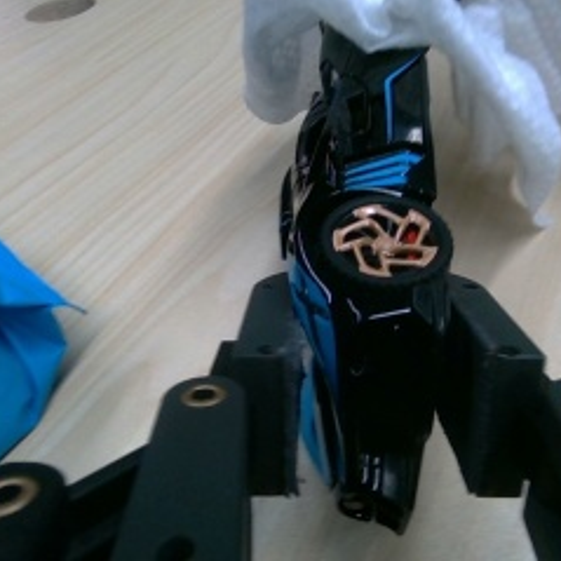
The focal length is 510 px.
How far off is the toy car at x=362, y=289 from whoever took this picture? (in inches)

I'd say 3.1 inches.

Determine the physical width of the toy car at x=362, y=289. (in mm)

It measures about 27 millimeters.

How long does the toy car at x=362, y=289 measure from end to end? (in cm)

I'd put the toy car at x=362, y=289 at 8.9 centimeters.

